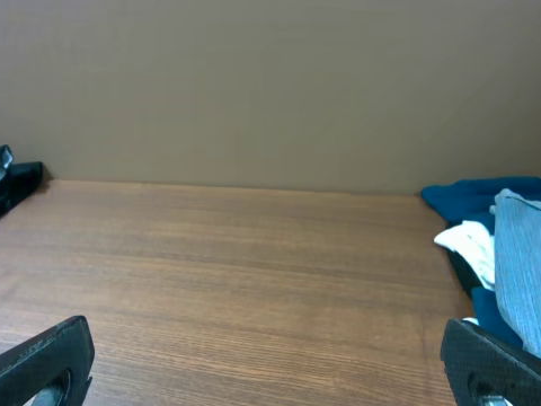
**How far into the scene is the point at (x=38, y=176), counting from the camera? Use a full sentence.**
From where the picture was taken, the point at (x=38, y=176) is about 69.8cm away.

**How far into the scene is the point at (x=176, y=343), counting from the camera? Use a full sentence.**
From where the picture was taken, the point at (x=176, y=343) is about 33.8cm away.

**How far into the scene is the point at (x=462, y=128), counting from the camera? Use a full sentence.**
From where the picture was taken, the point at (x=462, y=128) is about 54.1cm away.

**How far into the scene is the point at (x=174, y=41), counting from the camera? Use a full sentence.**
From where the picture was taken, the point at (x=174, y=41) is about 55.6cm away.

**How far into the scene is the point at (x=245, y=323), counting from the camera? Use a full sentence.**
From where the picture was taken, the point at (x=245, y=323) is about 35.8cm away.

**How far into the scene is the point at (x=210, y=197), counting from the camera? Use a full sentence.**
From where the picture was taken, the point at (x=210, y=197) is about 61.9cm away.

